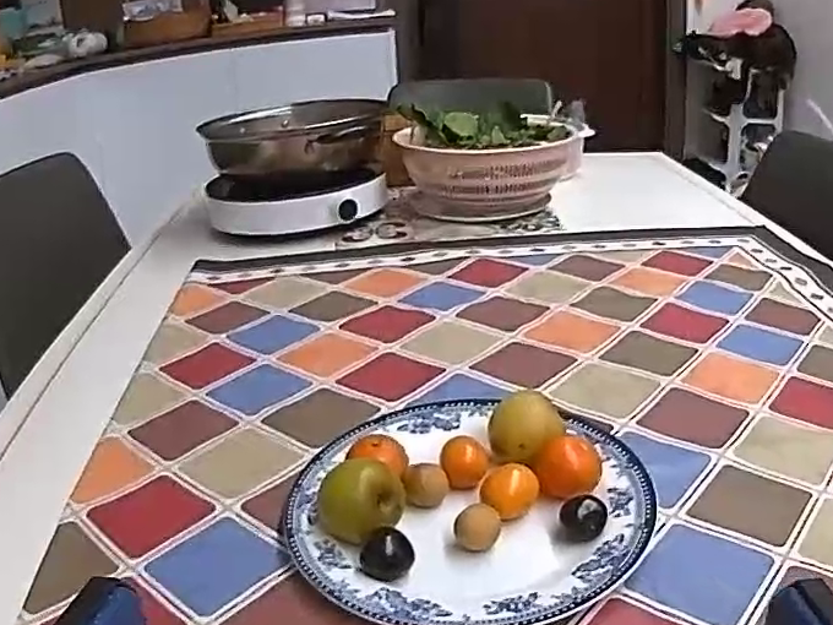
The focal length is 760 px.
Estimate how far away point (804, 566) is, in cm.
38.2
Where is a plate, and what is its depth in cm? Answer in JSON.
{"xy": [515, 586], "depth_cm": 38.4}
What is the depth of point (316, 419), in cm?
54.6
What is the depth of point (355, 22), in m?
1.951
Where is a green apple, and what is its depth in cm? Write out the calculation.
Location: (358, 503)
Edge pixels: (327, 532), (390, 470)
Size in pixels = √((390 − 327)² + (532 − 470)²) = 88 px
True size ≈ 4.9 cm
Distance from the camera = focal length × true size / size in pixels = 760 × 4.9 / 88 = 42.3 cm
